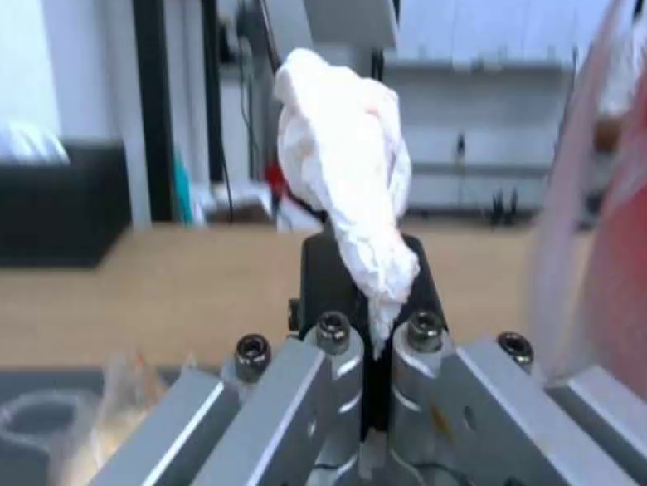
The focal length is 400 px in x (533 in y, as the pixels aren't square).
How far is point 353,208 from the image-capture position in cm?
12.6

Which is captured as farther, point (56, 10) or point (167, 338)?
point (56, 10)

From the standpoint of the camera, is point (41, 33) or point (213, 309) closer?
point (213, 309)

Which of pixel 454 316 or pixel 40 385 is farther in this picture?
pixel 454 316

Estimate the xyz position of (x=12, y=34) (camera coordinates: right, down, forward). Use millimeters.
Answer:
(-444, -223, 558)

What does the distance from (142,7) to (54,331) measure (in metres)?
0.45

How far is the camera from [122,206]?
55.2cm

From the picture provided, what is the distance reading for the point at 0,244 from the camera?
470mm

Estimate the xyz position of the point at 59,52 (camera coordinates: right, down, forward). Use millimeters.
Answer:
(-414, -224, 615)

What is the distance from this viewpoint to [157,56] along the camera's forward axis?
0.68m

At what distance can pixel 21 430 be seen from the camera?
0.930 feet

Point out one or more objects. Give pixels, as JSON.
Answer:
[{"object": "crumpled white tissue", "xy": [354, 169]}]

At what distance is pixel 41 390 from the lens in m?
0.31

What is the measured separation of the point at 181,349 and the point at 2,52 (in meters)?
0.47

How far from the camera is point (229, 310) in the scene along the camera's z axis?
416 millimetres

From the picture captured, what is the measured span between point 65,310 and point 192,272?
128 mm

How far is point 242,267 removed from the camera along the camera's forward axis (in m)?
0.48

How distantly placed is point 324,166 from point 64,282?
0.42m
